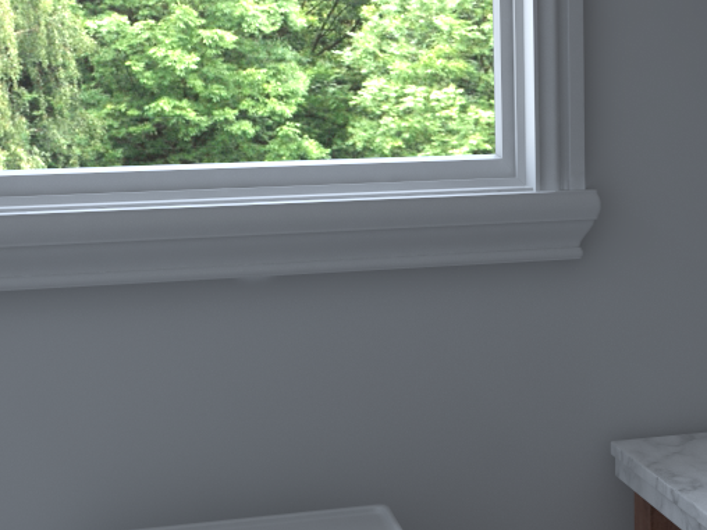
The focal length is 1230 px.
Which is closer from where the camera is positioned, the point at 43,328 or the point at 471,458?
the point at 43,328

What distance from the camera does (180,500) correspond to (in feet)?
5.53

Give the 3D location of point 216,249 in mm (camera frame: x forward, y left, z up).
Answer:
(1613, 175, 20)

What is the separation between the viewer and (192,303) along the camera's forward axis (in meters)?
1.65

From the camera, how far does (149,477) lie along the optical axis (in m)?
1.68

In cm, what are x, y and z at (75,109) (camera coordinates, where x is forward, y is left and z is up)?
(1366, 297, 168)

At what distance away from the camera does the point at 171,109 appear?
45.3 feet

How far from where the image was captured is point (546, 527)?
1.77 m

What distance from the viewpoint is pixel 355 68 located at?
1393 cm

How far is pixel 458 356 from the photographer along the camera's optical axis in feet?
5.64

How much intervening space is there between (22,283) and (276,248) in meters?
0.32

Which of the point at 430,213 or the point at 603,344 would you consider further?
the point at 603,344

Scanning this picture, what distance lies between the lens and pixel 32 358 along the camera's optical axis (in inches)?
64.3

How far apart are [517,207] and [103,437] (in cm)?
62

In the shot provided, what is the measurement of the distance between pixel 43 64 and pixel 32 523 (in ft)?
41.2

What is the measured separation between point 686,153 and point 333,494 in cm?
69

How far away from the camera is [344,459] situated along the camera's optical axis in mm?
1714

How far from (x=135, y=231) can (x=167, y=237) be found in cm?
4

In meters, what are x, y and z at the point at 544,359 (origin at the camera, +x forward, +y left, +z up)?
(1.74, -0.27, -0.13)

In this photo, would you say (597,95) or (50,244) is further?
(597,95)

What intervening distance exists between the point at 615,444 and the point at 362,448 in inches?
14.2
